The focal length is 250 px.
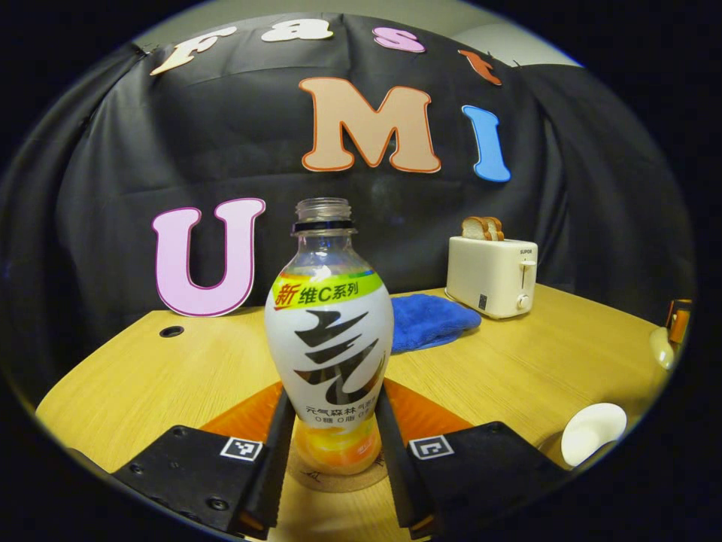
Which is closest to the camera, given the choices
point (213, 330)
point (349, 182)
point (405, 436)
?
point (405, 436)

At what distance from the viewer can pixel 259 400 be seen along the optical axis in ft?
0.314

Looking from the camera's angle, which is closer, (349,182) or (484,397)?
(484,397)

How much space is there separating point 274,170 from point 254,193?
0.072m

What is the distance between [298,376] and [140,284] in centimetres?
57.9

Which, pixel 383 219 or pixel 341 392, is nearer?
pixel 341 392

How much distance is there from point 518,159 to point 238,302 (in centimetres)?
92.9

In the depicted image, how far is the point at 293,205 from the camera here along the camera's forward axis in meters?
0.486

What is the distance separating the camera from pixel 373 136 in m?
0.487

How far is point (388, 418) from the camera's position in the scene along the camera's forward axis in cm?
8.6

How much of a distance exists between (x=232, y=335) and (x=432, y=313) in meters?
0.335

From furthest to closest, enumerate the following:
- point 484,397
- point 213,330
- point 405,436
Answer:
1. point 213,330
2. point 484,397
3. point 405,436

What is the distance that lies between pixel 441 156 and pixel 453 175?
0.066 meters

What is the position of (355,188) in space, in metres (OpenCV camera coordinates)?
(-0.009, -0.211, 0.514)

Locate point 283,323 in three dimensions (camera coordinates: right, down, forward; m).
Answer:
(-0.028, 0.021, 0.081)

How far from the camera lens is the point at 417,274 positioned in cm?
60.9

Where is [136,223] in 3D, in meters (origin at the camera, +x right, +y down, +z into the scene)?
(-0.509, -0.132, 0.360)

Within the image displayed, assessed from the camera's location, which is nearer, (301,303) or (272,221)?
(301,303)

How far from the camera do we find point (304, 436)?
0.098 metres

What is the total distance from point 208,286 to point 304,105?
536 millimetres

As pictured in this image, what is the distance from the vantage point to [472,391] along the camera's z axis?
8.41 inches

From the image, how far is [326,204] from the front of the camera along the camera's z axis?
9.3cm

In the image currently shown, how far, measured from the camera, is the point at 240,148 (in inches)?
16.47
